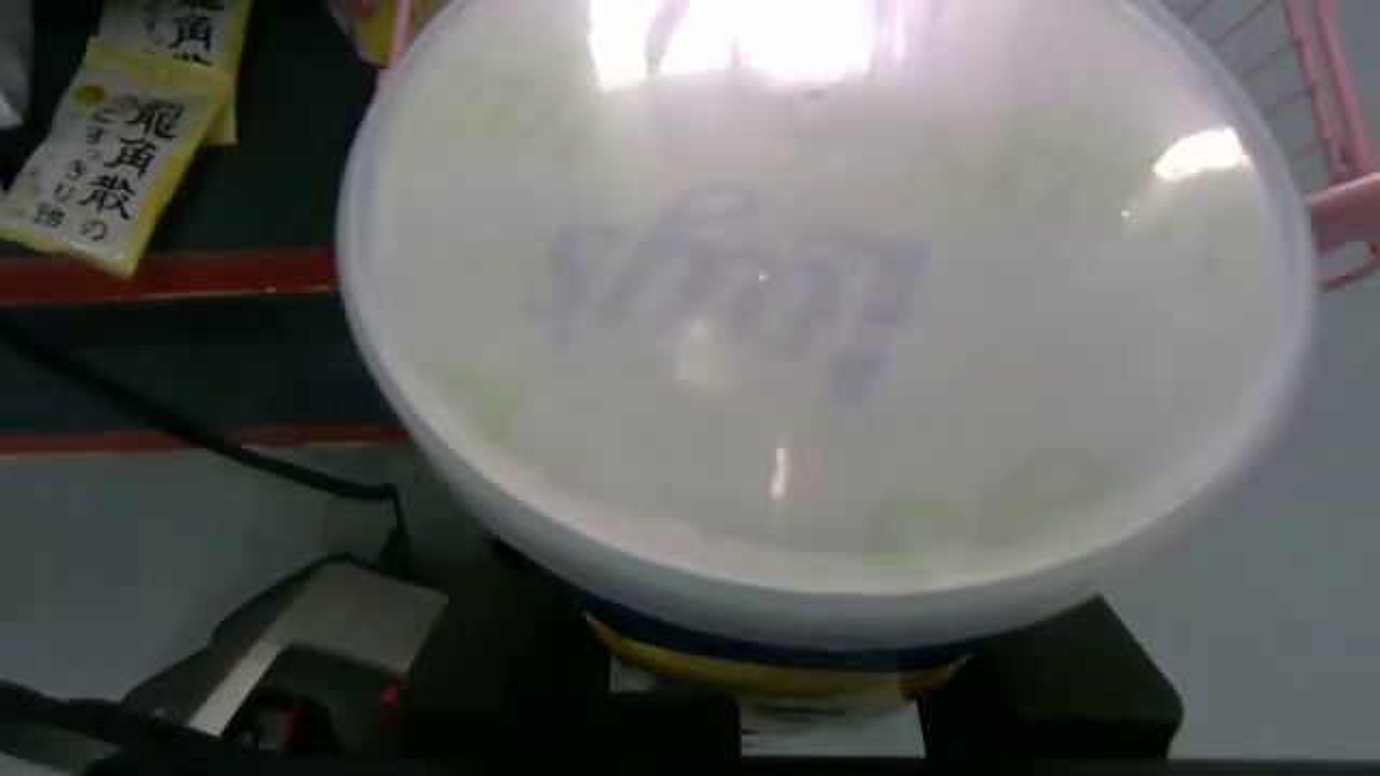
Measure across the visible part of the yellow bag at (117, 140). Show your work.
Actual size ≈ 18.6 cm
Edge pixels: (58, 252), (161, 60)
Apparent size = sqrt((161 - 58)^2 + (252 - 60)^2) = 218 px
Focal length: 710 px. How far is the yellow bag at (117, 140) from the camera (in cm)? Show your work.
Distance = focal length * actual size / apparent size = 710 * 18.6 / 218 = 60.6 cm
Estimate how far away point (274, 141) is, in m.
0.608
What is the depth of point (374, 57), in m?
0.603
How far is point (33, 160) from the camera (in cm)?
58.0
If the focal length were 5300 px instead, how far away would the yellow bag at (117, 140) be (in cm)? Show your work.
Distance = focal length * actual size / apparent size = 5300 * 18.6 / 218 = 452.2 cm
